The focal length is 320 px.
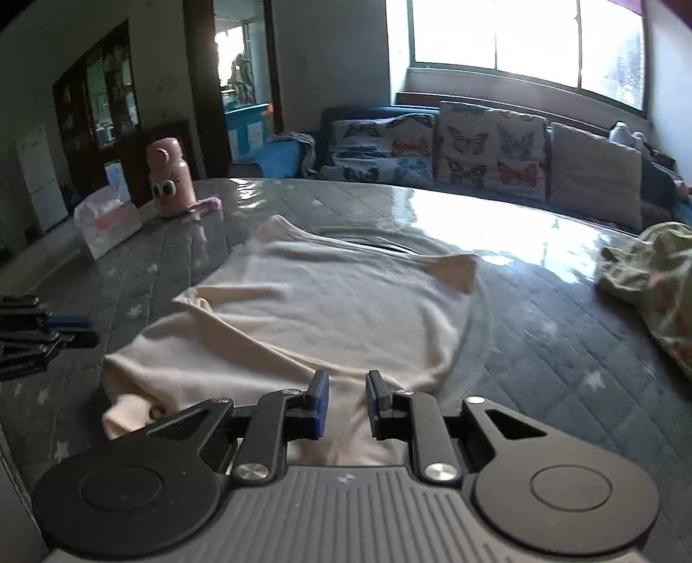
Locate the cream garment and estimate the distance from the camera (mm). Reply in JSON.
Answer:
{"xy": [329, 312], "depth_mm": 309}

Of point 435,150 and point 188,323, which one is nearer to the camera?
point 188,323

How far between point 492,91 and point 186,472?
2660mm

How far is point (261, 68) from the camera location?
3292mm

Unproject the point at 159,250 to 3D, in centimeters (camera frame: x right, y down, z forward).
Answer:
(-29.3, -7.8, 44.3)

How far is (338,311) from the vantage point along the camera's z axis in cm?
30.8

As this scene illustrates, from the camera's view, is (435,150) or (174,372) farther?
(435,150)

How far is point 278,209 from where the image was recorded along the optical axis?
521mm

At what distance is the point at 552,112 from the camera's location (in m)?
1.742

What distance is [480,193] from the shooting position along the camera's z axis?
144.7cm

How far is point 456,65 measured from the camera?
1929 millimetres

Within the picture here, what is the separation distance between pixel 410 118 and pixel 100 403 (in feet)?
5.966

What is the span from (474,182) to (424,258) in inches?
55.45

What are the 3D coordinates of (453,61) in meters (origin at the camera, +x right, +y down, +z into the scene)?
(0.860, -1.895, 1.938)

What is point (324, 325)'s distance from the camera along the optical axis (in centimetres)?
29.4

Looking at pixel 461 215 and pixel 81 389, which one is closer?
pixel 81 389

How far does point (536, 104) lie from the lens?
176.7cm

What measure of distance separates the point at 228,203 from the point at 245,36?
4141 millimetres
